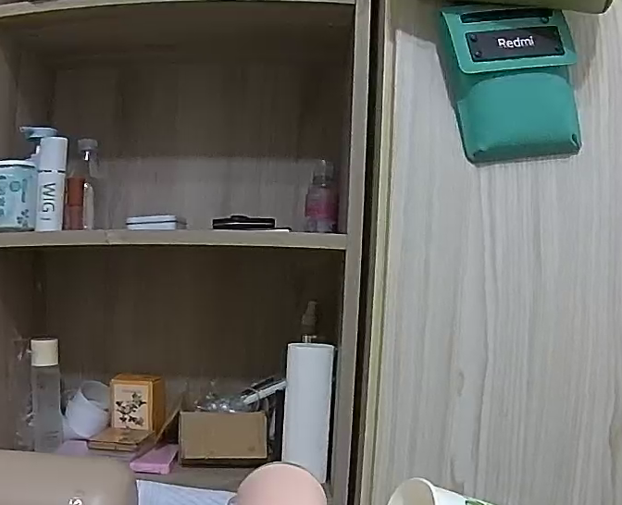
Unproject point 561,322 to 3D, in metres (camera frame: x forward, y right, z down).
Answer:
(0.729, 0.278, 0.069)

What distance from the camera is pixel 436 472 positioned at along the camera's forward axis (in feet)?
2.37

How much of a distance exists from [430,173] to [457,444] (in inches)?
11.71

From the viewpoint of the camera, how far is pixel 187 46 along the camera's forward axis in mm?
988

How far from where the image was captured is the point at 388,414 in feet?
2.38

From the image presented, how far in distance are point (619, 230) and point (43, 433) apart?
82.1 cm

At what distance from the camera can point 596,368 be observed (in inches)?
28.62

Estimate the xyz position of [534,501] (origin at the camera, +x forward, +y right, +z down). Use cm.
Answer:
(72.0, 25.9, 27.6)

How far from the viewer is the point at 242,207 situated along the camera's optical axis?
107.6 centimetres

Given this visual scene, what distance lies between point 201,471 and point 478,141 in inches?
21.36

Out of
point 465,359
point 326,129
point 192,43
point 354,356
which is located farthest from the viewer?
point 326,129

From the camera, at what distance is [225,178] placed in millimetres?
1078

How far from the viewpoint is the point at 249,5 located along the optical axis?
0.82 metres

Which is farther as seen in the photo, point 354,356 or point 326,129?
point 326,129

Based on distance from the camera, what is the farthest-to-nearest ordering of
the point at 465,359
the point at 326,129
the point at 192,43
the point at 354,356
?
the point at 326,129 > the point at 192,43 > the point at 354,356 > the point at 465,359

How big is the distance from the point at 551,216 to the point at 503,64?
0.18 m

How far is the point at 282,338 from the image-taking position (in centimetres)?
106.6

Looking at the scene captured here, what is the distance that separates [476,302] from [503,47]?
280mm

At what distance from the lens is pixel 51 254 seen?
105.2cm

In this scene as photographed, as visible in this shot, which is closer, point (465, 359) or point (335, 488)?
point (465, 359)

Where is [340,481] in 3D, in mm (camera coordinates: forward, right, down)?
(804, 36, 277)

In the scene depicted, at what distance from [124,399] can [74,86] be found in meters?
0.52
